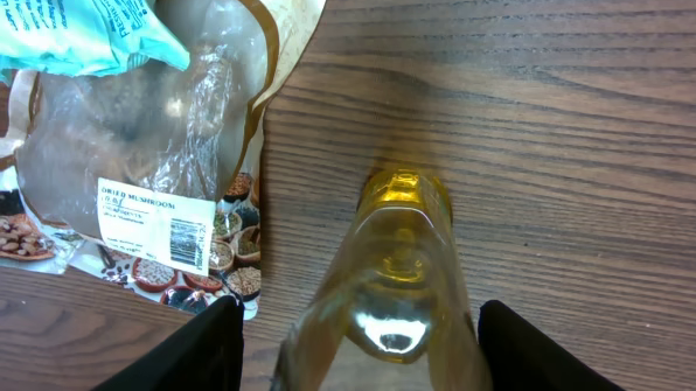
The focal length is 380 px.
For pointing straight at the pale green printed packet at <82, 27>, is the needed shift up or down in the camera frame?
Up
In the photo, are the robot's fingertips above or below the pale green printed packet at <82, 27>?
Below
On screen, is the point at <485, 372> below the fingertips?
Yes
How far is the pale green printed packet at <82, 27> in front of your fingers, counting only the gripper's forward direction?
7.6 cm
